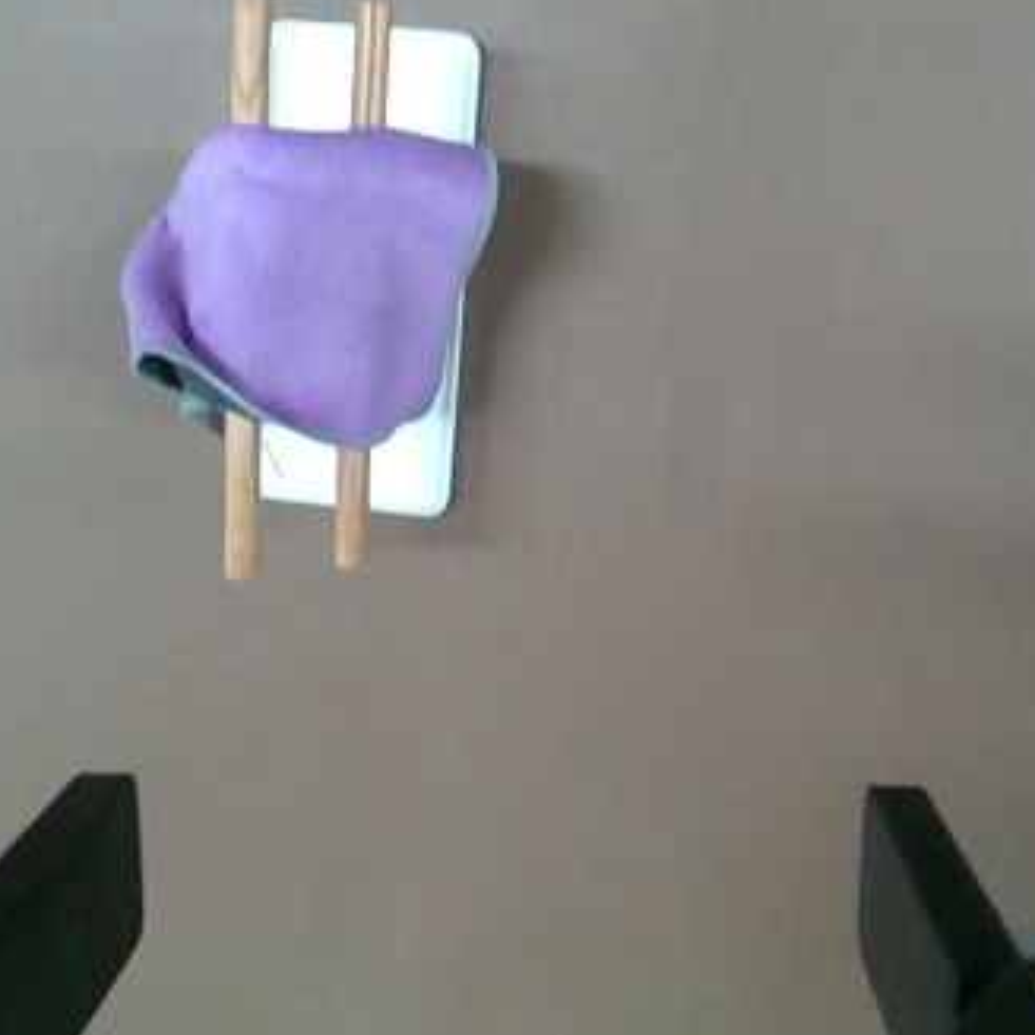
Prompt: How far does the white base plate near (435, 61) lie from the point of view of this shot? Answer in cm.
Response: 59.4 cm

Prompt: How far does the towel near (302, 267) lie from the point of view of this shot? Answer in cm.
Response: 49.5 cm

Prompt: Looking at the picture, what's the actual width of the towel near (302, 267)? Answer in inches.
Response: 5.4 in

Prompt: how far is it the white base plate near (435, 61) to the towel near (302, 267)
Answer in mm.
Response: 153 mm

